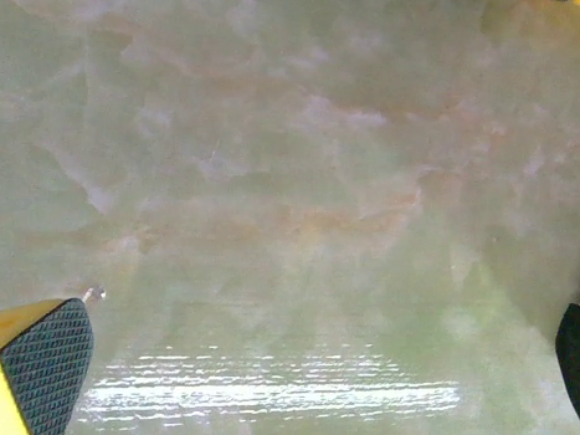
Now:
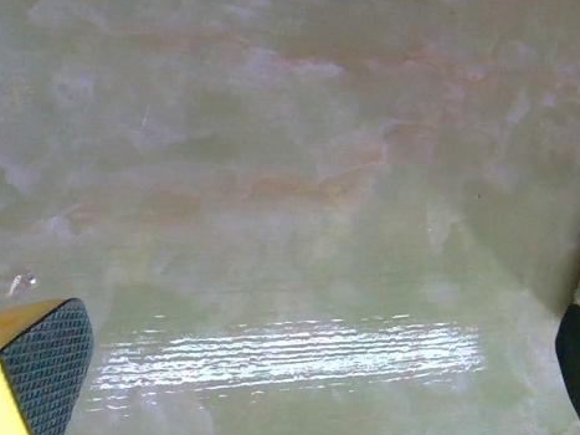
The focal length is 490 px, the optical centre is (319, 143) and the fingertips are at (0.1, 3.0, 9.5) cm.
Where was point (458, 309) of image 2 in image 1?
[474, 342]
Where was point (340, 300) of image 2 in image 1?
[372, 327]
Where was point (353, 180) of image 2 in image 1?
[389, 219]
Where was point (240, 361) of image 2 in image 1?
[280, 378]
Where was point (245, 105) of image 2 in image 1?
[301, 145]
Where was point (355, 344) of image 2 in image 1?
[382, 369]
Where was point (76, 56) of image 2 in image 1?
[158, 94]
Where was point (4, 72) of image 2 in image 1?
[95, 104]
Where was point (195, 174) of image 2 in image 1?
[253, 205]
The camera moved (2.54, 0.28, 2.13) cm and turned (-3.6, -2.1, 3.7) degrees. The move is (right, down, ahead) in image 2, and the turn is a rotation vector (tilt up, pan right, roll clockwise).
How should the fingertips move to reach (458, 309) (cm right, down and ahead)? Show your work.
Match in image 1: (474, 342)
Lens distortion: small
With the camera's turn undone = (474, 342) rotated by (3.6, 2.1, -3.7) degrees = (502, 298)
Shift in x = 502 - 458 = 44 px
Pixels from centre = 502 - 319 = 183 px
Depth = (focal length * move right - pixels from centre * move ahead) / shift = (490 * 2.54 - 183 * 2.13) / 44 = (1244.6 - 389.79) / 44 = 854.81 / 44 = 19.4 cm
Right of the camera = (x - centre x) * depth / focal length = (458 - 319) * 19.4 / 490 = 5.5 cm
Down from the camera = (y - centre y) * depth / focal length = (309 - 143) * 19.4 / 490 = 6.6 cm
Offset = (right, down, depth) - fingertips = (5.5, 6.6, 19.4) - (0.1, 3.0, 9.5) = (5.4, 3.6, 9.9) cm
Between the fingers? no
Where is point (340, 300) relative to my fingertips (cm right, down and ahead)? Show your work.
Match in image 1: (372, 327)
Lens distortion: small
With the camera's turn undone = (372, 327) rotated by (3.6, 2.1, -3.7) degrees = (400, 289)
Shift in x = 400 - 340 = 60 px
Pixels from centre = 400 - 319 = 81 px
Depth = (focal length * move right - pixels from centre * move ahead) / shift = (490 * 2.54 - 81 * 2.13) / 60 = (1244.6 - 172.53) / 60 = 1072.07 / 60 = 17.9 cm
Right of the camera = (x - centre x) * depth / focal length = (340 - 319) * 17.9 / 490 = 0.8 cm
Down from the camera = (y - centre y) * depth / focal length = (300 - 143) * 17.9 / 490 = 5.7 cm
Offset = (right, down, depth) - fingertips = (0.8, 5.7, 17.9) - (0.1, 3.0, 9.5) = (0.7, 2.7, 8.4) cm
Between the fingers? no
